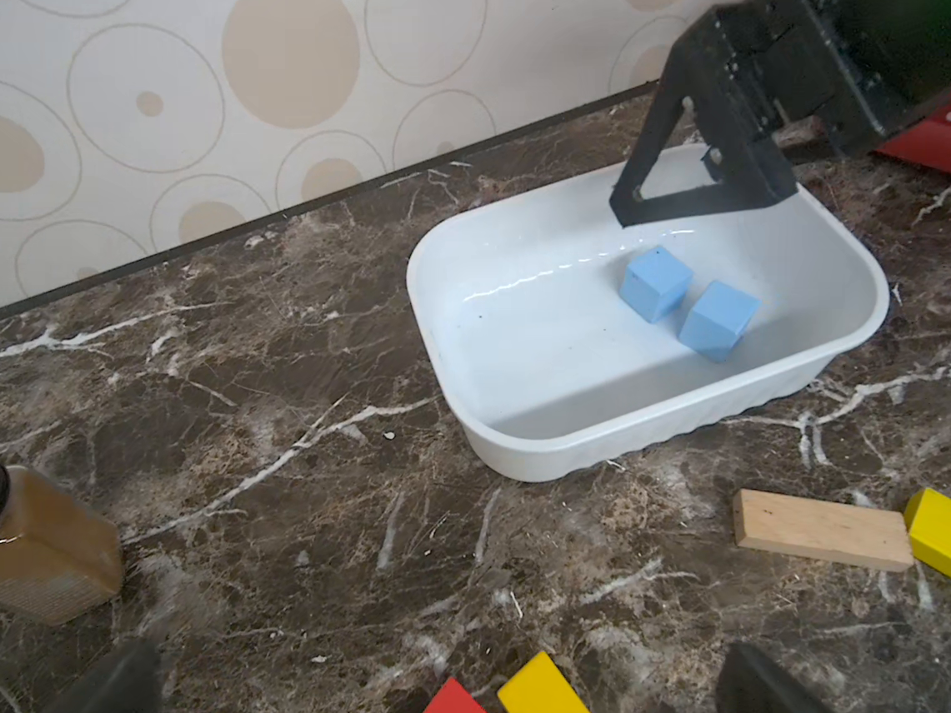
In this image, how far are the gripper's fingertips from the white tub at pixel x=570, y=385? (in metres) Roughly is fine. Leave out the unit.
0.27
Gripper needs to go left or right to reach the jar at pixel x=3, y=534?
left
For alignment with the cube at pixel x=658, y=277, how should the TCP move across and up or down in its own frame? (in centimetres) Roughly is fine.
14 right, 3 down
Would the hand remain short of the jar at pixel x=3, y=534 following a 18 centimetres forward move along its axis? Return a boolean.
False
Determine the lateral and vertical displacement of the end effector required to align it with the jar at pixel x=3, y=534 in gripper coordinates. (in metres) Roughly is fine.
0.19 left, 0.09 down
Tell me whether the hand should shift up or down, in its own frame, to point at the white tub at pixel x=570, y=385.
down
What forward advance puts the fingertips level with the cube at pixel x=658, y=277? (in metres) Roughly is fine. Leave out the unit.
0.27
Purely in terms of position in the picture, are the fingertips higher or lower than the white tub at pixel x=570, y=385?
Lower
